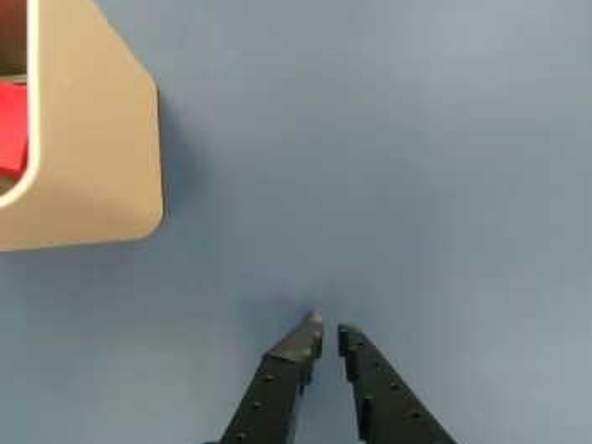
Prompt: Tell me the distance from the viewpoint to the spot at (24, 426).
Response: ~16.5 centimeters.

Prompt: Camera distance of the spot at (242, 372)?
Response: ~17.0 centimeters.

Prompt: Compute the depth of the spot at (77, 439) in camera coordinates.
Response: ~16.3 centimeters.

